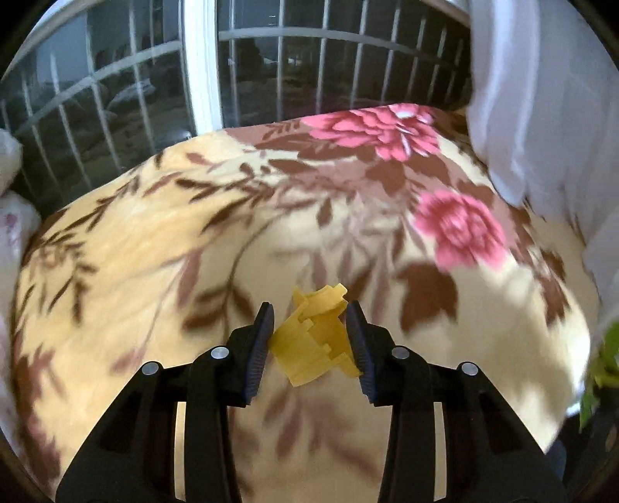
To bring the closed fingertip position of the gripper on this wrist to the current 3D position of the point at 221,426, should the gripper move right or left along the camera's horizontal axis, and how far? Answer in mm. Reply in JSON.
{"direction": "left", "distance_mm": 23}

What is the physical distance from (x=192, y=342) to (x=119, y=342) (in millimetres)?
84

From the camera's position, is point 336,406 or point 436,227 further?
point 436,227

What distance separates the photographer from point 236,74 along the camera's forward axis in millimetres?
406

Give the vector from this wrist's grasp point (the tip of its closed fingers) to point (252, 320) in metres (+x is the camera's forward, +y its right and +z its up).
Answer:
(0.074, -0.053, -0.027)

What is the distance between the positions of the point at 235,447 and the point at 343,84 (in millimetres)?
738

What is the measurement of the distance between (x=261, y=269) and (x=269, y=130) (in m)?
0.32

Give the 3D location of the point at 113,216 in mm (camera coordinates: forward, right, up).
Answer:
(266, -301, 54)

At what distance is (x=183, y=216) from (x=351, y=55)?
570mm

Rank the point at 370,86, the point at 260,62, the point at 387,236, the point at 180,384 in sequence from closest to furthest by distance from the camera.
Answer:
the point at 180,384 < the point at 387,236 < the point at 260,62 < the point at 370,86

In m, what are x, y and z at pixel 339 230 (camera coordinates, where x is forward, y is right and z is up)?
(0.283, 0.034, 0.025)

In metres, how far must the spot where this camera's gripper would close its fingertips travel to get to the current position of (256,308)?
0.10

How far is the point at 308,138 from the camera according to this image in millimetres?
417

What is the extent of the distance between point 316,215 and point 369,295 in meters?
0.12

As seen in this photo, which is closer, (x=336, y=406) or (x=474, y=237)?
(x=336, y=406)

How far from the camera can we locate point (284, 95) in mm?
497

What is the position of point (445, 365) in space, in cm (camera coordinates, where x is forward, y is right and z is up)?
(19.2, 13.5, -11.4)

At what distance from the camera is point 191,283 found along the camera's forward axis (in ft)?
0.72

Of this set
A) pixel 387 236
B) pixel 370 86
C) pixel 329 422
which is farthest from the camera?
pixel 370 86

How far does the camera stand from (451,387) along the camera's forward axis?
0.06 m

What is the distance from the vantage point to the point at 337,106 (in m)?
0.57

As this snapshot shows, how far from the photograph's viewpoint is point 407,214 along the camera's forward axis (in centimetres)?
31.4

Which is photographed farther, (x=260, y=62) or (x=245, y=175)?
(x=260, y=62)

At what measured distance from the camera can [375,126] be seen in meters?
0.47

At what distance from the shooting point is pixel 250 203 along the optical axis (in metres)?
0.30

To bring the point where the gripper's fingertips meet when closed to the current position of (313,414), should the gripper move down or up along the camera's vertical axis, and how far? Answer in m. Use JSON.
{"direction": "down", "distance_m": 0.100}

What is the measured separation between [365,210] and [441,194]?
0.16 m
